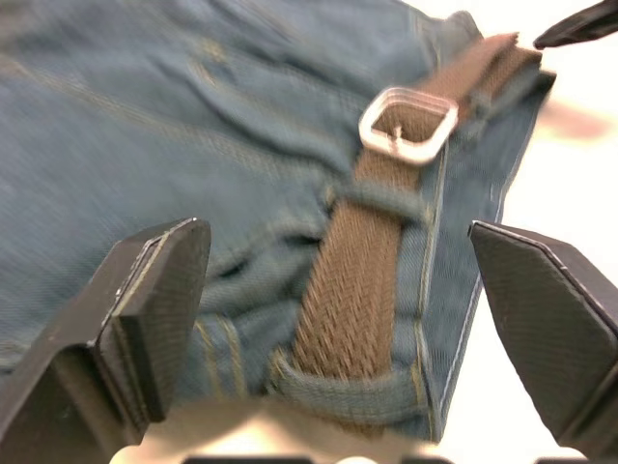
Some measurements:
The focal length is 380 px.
depth of the buckle seen at <407, 123>
Answer in m. Roughly is fine.
about 0.22 metres
Determine the distance from the surface at <383, 420> to the buckle seen at <407, 123>. Answer in m. Roughly is fine.
about 0.16 metres
Which one is closer up, the surface at <103, 63> or the surface at <610, 154>?
the surface at <103, 63>
